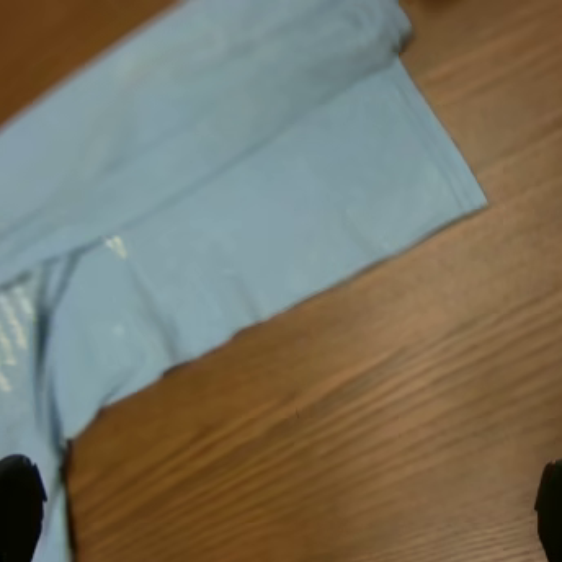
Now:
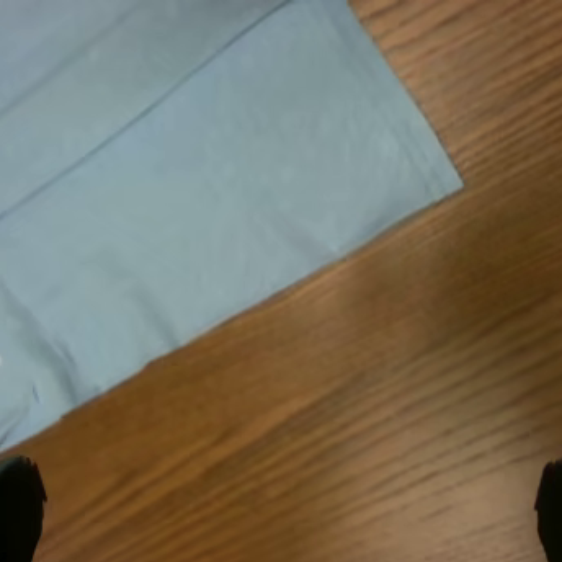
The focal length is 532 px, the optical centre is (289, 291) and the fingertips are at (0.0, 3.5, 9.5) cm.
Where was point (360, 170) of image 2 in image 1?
[410, 191]
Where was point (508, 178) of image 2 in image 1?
[523, 199]
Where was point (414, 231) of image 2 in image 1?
[449, 237]
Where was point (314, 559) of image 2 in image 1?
[352, 514]
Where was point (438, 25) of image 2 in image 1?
[475, 92]
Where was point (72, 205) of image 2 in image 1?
[194, 211]
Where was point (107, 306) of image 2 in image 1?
[209, 288]
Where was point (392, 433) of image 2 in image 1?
[425, 402]
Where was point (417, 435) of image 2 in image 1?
[445, 404]
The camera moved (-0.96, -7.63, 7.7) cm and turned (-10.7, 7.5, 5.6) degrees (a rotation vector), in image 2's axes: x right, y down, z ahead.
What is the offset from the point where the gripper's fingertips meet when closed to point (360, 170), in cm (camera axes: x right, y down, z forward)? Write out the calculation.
Match in image 1: (410, 191)
Lens distortion: small
Corrected for the turn = (410, 191) rotated by (10.7, -7.5, -5.6) degrees = (328, 78)
Disparity in y = 78 - 170 = -92 px
Pixels from centre = 78 - 291 = -213 px
Depth = (focal length * move down - pixels from centre * move ahead) / disparity = (532 * (-7.63) - (-213) * 7.7) / (-92) = (-4059.16 - (-1640.1)) / (-92) = -2419.06 / (-92) = 26.3 cm
Right of the camera = (x - centre x) * depth / focal length = (360 - 289) * 26.3 / 532 = 3.5 cm
Down from the camera = (y - centre y) * depth / focal length = (170 - 291) * 26.3 / 532 = -6.0 cm
From the fingertips = (right, down, depth) - fingertips = (3.5, -6.0, 26.3) - (0.0, 3.5, 9.5) = (3.5, -9.5, 16.8) cm
Is that point where the fingertips would close? no
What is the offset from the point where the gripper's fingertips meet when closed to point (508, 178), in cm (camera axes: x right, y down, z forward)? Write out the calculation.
Match in image 1: (523, 199)
Lens distortion: small
Corrected for the turn = (523, 199) rotated by (10.7, -7.5, -5.6) degrees = (439, 79)
Disparity in y = 79 - 178 = -99 px
Pixels from centre = 79 - 291 = -212 px
Depth = (focal length * move down - pixels from centre * move ahead) / disparity = (532 * (-7.63) - (-212) * 7.7) / (-99) = (-4059.16 - (-1632.4)) / (-99) = -2426.76 / (-99) = 24.5 cm
Right of the camera = (x - centre x) * depth / focal length = (508 - 289) * 24.5 / 532 = 10.1 cm
Down from the camera = (y - centre y) * depth / focal length = (178 - 291) * 24.5 / 532 = -5.2 cm
From the fingertips = (right, down, depth) - fingertips = (10.1, -5.2, 24.5) - (0.0, 3.5, 9.5) = (10.1, -8.7, 15.0) cm
Is that point where the fingertips would close? no
